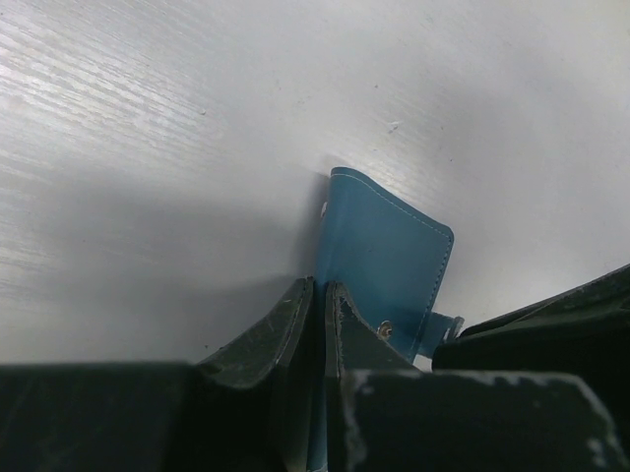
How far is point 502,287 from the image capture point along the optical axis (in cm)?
22.9

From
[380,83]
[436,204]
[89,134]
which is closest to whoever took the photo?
[89,134]

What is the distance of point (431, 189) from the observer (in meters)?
0.195

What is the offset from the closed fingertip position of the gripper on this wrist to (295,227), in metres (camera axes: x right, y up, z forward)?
(-0.011, 0.021, 0.017)

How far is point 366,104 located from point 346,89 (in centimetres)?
1.1

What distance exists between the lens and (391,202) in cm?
17.3

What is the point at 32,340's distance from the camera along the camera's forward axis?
131mm

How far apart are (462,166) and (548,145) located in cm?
6.8

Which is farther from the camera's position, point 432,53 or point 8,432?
point 432,53

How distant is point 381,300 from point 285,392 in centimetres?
11.2

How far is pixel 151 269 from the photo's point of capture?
0.144 m

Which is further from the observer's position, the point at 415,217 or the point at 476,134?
the point at 476,134

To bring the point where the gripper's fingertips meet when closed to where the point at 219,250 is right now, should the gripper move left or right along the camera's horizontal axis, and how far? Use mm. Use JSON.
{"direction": "left", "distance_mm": 37}

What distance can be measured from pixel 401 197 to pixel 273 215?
6.1 centimetres

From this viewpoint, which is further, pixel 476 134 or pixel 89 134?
pixel 476 134

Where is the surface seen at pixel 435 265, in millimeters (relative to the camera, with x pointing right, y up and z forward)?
(55, -13, 191)

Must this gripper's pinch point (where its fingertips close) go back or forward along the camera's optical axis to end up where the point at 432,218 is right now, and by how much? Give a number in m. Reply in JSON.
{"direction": "forward", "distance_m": 0.049}

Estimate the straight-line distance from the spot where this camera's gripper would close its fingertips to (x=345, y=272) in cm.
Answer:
1.5

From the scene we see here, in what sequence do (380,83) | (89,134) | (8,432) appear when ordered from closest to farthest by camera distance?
(8,432) < (89,134) < (380,83)

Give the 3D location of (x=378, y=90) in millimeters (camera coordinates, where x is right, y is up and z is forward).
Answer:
(26, 59, 174)

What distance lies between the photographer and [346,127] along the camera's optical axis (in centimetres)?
17.0

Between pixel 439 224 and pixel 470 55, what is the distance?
0.080 meters

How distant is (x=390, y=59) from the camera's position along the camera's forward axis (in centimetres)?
17.5

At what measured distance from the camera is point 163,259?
0.145 m

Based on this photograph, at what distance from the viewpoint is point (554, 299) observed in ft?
0.431

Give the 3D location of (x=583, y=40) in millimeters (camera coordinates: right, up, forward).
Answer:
(151, 110, 231)

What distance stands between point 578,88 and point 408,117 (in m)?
0.126
